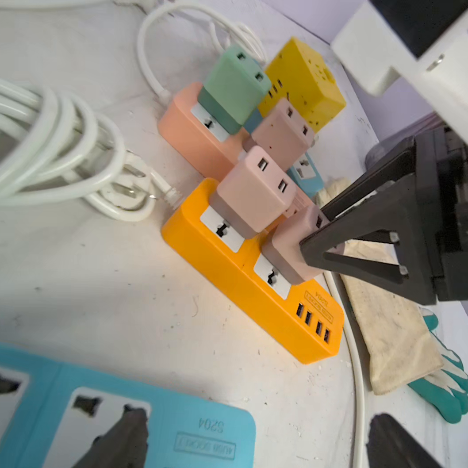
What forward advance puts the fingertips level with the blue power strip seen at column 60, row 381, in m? 0.026
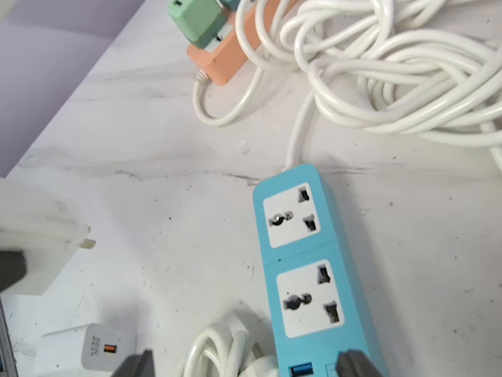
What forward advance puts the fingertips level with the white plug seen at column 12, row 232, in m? 0.082
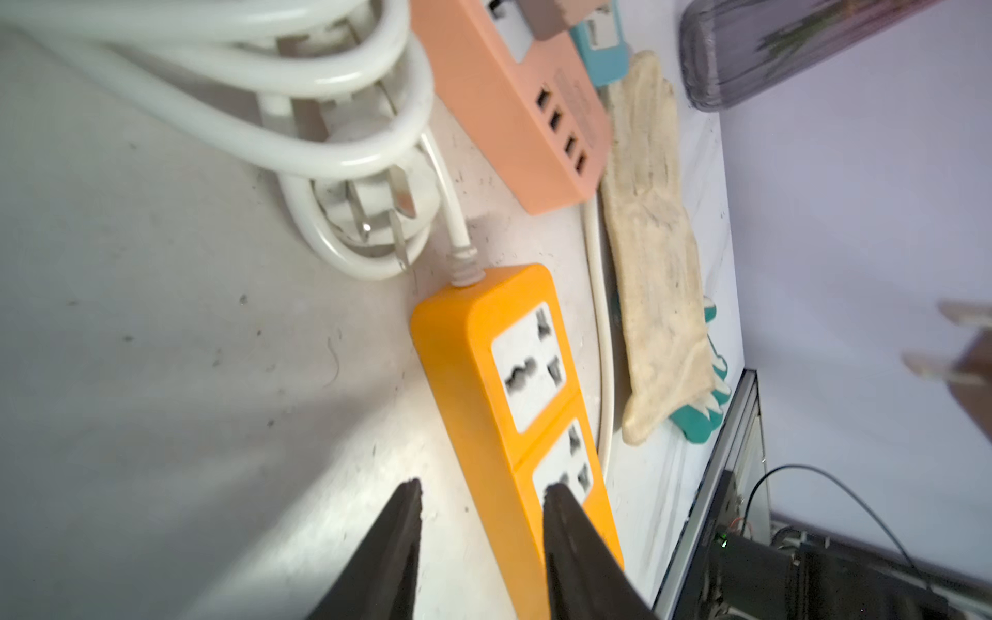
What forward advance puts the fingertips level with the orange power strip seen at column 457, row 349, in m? 0.031
